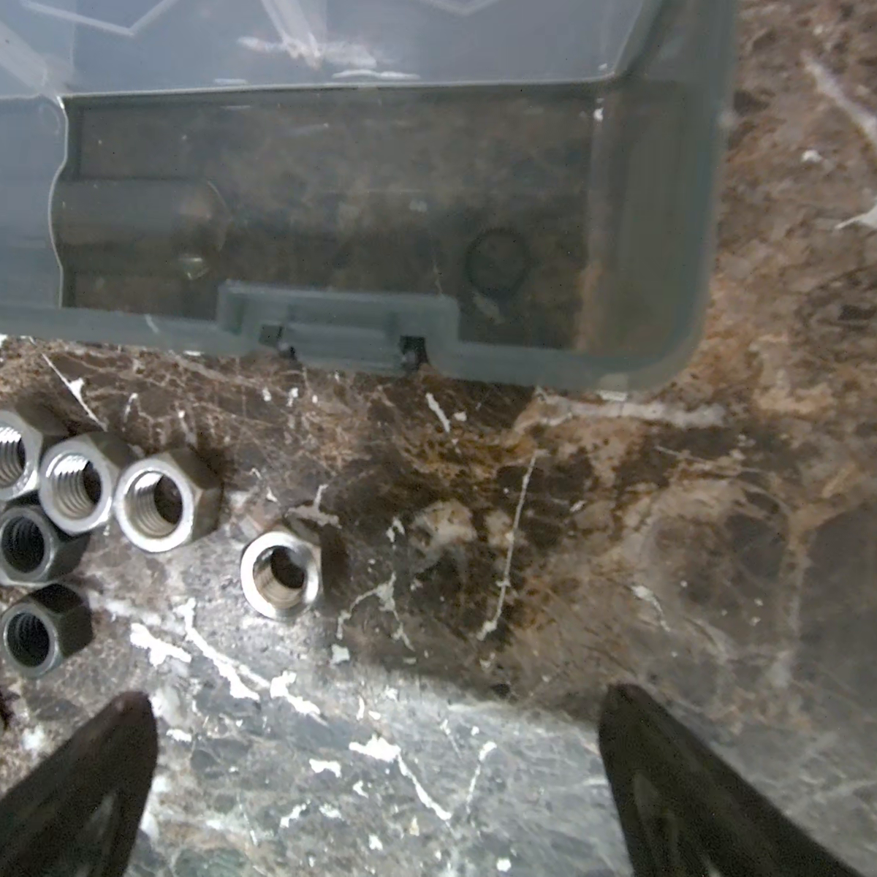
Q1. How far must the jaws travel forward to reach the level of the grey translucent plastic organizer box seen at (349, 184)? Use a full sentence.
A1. For the fingertips to be even with the grey translucent plastic organizer box seen at (349, 184), the arm must advance 78 millimeters.

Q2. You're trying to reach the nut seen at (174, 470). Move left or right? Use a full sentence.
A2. With the gripper as reference, the nut seen at (174, 470) sits to the left.

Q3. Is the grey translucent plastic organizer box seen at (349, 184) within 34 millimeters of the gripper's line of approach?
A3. no

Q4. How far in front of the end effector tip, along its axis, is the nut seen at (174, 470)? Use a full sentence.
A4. The gripper's remaining advance to be level with the nut seen at (174, 470) is 47 millimeters.

